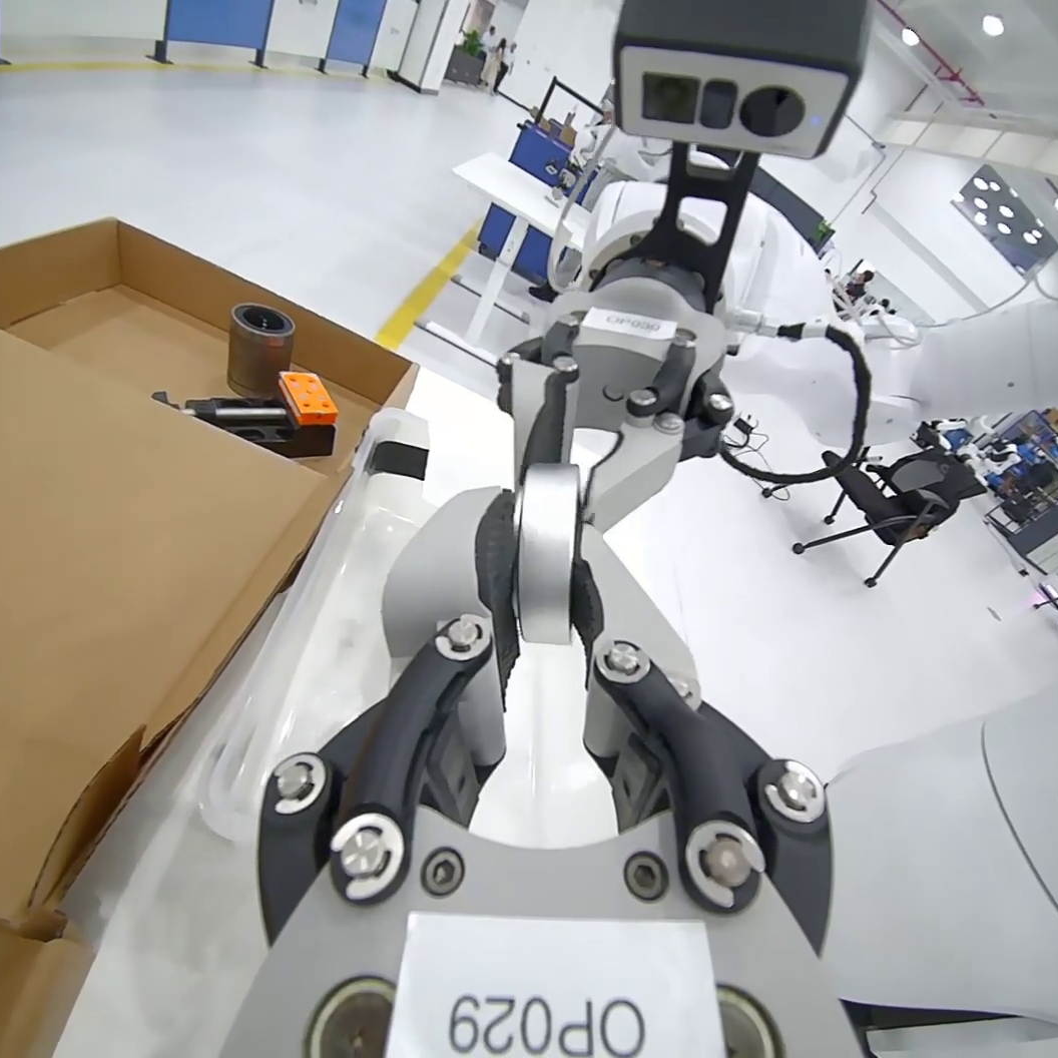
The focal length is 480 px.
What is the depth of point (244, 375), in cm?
42.8
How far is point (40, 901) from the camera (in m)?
0.14
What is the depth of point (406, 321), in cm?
214.4
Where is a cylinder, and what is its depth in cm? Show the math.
Location: (262, 332)
Endpoints: (229, 347), (290, 355)
Size in pixels = √((290 - 229)² + (355 - 347)²) = 62 px
Physical size ≈ 5.1 cm
Depth = focal length · physical size / size in pixels = 480 · 5.1 / 62 = 39.5 cm
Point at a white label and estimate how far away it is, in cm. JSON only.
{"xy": [481, 986], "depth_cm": 4.9}
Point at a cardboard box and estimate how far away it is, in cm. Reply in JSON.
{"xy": [102, 541], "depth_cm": 24.3}
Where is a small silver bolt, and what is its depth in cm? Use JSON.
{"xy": [366, 850], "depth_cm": 5.9}
